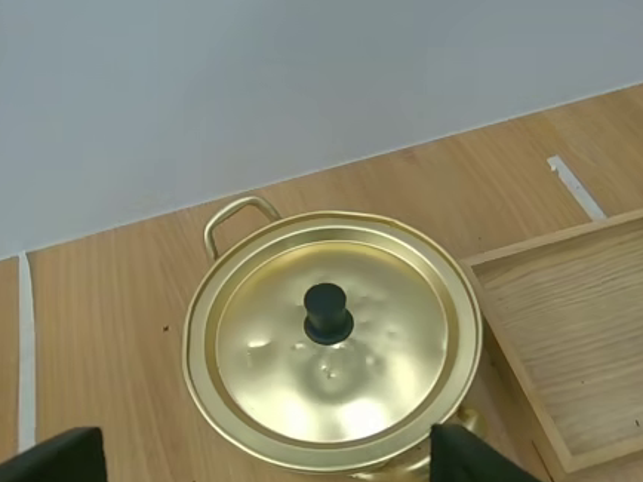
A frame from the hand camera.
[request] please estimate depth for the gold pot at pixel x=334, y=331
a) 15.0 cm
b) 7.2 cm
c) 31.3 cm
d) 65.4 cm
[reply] c)
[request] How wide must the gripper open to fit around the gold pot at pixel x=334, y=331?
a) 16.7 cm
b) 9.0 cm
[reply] a)
